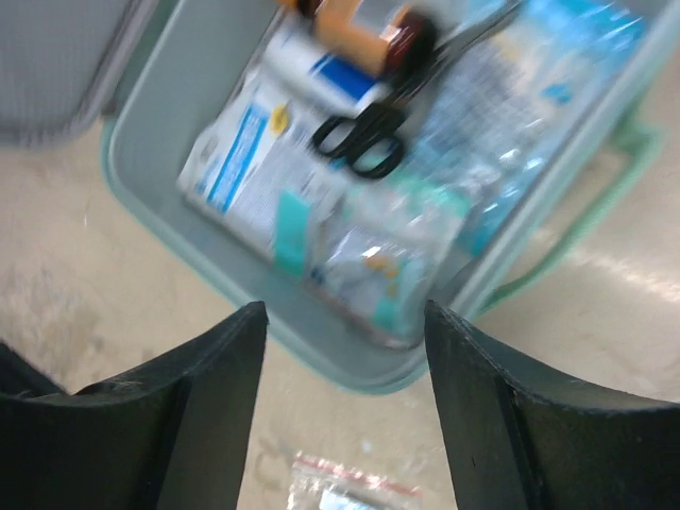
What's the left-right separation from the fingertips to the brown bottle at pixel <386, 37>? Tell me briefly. Roughly 2 centimeters right.
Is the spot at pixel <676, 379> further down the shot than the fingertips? Yes.
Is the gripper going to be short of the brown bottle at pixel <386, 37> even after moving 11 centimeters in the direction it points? yes
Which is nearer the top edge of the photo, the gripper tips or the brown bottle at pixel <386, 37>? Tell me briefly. The brown bottle at pixel <386, 37> is nearer the top of the photo than the gripper tips.
